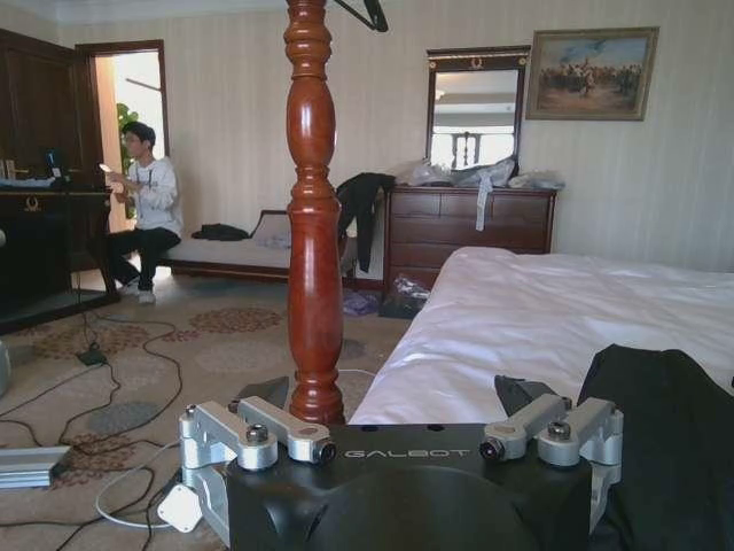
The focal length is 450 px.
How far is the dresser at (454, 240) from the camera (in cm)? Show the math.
Real span: about 114.3 cm
Edges: (385, 239), (550, 243)
Span in pixels = sqrt((550 - 385)^2 + (243 - 239)^2) = 165 px
Distance = focal length * real span / span in pixels = 450 * 114.3 / 165 = 311.7 cm
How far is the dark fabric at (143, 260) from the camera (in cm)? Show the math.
Real span: about 44.1 cm
Edges: (142, 229), (145, 289)
Span in pixels = sqrt((145 - 142)^2 + (289 - 229)^2) = 60 px
Distance = focal length * real span / span in pixels = 450 * 44.1 / 60 = 330.8 cm
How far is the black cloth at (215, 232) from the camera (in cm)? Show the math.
Real span: about 45.6 cm
Edges: (194, 232), (247, 232)
Span in pixels = 247 - 194 = 53 px
Distance = focal length * real span / span in pixels = 450 * 45.6 / 53 = 387.2 cm
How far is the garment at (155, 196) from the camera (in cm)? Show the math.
Real span: about 46.2 cm
Edges: (150, 164), (160, 226)
Span in pixels = sqrt((160 - 150)^2 + (226 - 164)^2) = 63 px
Distance = focal length * real span / span in pixels = 450 * 46.2 / 63 = 330.0 cm
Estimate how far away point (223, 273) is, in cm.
338.1
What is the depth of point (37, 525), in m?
1.135
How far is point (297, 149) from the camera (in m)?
0.713
